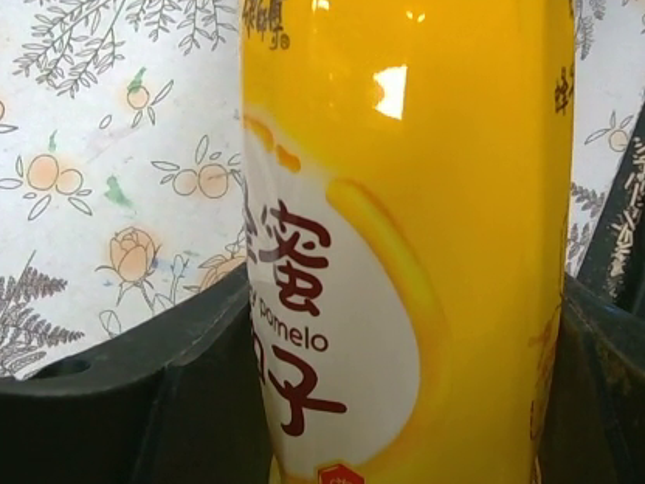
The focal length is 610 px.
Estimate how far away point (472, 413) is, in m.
0.084
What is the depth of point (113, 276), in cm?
21.7
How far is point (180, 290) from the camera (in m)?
0.219
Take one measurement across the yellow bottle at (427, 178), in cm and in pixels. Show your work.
Actual span ≈ 4.4 cm
Edge pixels: (247, 178), (568, 178)
Span in the image = 568 − 247 = 321 px
